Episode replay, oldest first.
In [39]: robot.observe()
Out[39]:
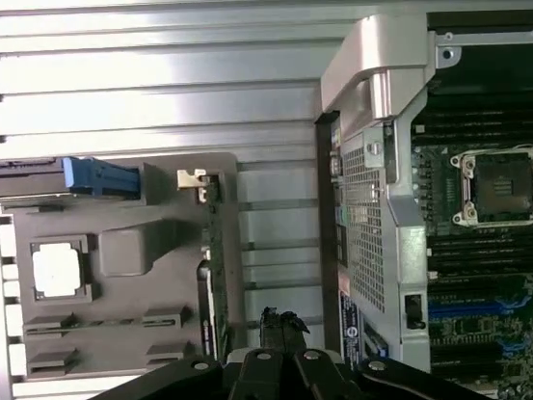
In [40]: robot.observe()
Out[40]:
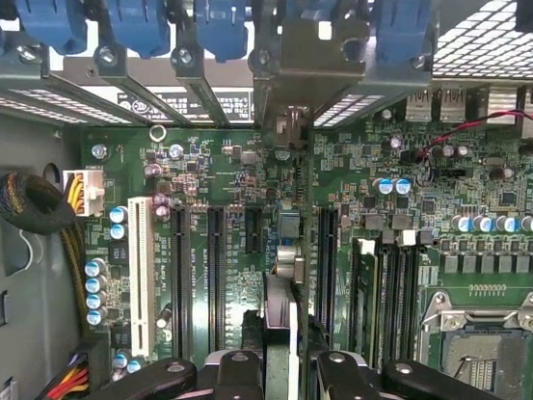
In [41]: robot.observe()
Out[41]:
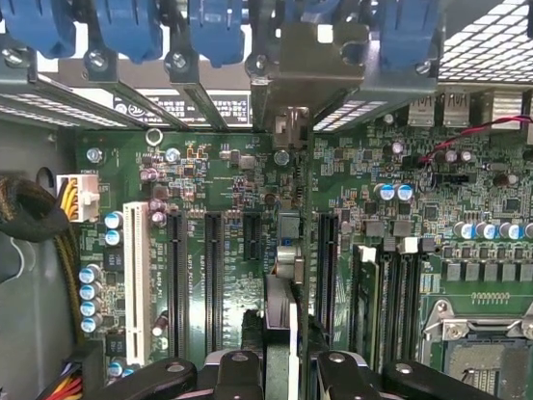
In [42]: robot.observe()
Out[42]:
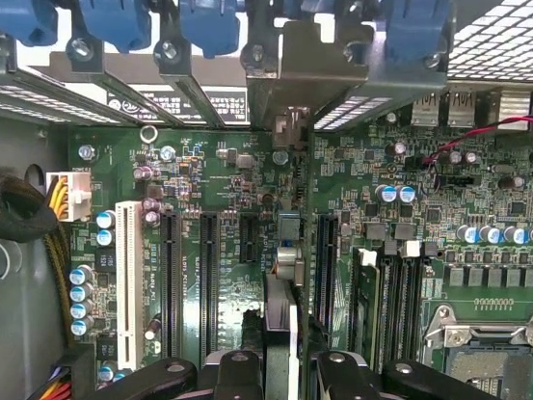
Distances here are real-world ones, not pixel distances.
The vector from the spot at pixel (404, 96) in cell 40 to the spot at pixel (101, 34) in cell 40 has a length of 86 mm.
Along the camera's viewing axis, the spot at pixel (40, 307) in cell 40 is 179 mm out.
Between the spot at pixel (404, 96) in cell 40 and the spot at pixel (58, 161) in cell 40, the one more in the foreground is the spot at pixel (404, 96) in cell 40.
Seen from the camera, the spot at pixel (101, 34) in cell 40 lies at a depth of 97 mm.
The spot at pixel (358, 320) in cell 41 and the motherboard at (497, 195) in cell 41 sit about 103 mm from each other.
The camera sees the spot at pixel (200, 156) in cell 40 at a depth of 209 mm.
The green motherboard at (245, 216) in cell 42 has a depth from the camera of 197 mm.
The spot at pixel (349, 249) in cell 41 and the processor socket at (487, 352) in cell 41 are 101 mm apart.
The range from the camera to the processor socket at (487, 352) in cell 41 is 214 mm.
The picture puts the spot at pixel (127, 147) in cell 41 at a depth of 202 mm.
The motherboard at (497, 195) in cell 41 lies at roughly 210 mm from the camera.
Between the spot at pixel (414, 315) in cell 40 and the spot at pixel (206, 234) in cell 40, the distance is 127 mm.
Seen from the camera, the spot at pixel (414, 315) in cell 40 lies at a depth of 216 mm.
